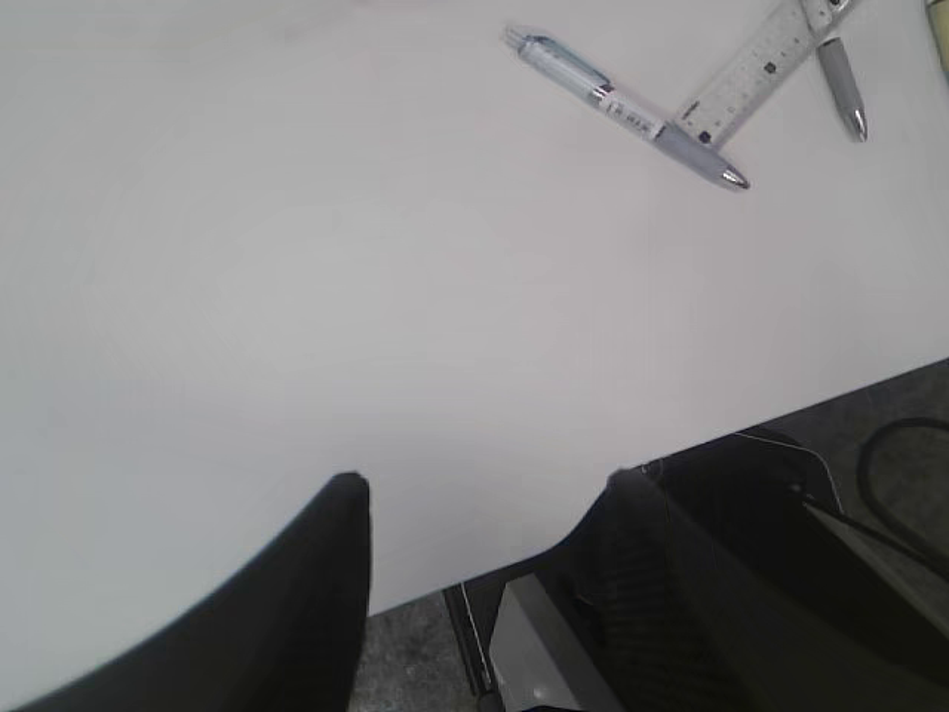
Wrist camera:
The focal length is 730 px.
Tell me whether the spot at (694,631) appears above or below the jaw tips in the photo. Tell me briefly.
The spot at (694,631) appears below the jaw tips in the photo.
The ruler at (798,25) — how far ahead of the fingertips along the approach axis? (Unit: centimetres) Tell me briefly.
Approximately 32.1 centimeters.
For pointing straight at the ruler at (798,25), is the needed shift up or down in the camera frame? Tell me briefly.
Looks like up.
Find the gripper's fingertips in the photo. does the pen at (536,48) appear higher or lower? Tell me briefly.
The pen at (536,48) is higher in the photo.
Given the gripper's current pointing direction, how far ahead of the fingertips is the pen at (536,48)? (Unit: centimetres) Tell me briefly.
Roughly 30.0 centimeters ahead of the tips.
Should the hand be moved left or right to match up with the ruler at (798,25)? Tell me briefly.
Hmm, right.
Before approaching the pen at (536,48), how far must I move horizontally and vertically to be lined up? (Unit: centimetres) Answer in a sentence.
Adjust 2.6 centimeters to the right and 7.4 centimeters up.
